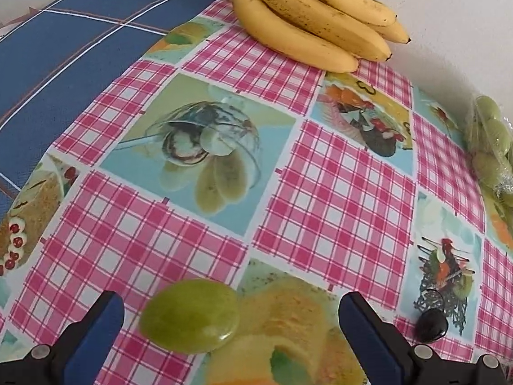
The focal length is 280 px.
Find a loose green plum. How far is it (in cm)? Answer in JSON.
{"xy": [191, 322], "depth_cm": 12.3}
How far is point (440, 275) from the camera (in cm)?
18.8
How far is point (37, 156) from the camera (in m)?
0.18
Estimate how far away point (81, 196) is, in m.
0.17
